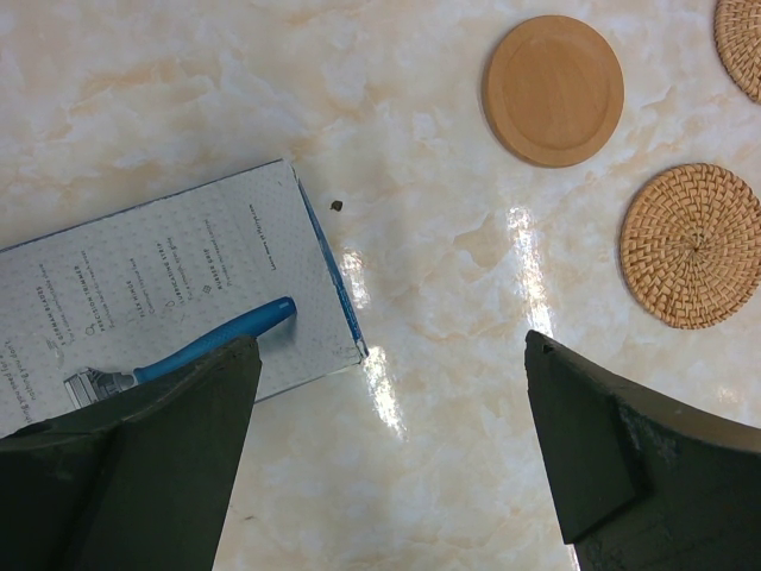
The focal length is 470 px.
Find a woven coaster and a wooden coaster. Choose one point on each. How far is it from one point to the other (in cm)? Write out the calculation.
Woven coaster: at (692, 244), depth: about 30.1 cm
Wooden coaster: at (552, 88), depth: about 28.0 cm
Gap in the image plane: about 13.6 cm
Depth gap = 30.1 - 28.0 = 2.1 cm
Total distance = sqrt(gap in the image plane^2 + depth gap^2) = sqrt(13.6^2 + 2.1^2) = 13.8 cm
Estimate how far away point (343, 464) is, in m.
0.281
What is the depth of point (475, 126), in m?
0.280
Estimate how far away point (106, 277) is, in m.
0.224
